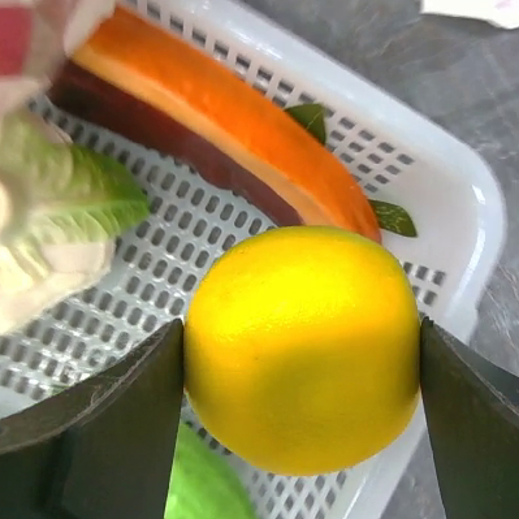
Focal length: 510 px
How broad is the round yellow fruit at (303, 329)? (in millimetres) 63 millimetres
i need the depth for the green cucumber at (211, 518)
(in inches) 9.6 inches
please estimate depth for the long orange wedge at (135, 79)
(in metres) 0.193 metres
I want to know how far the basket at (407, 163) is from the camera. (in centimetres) 22.7 centimetres
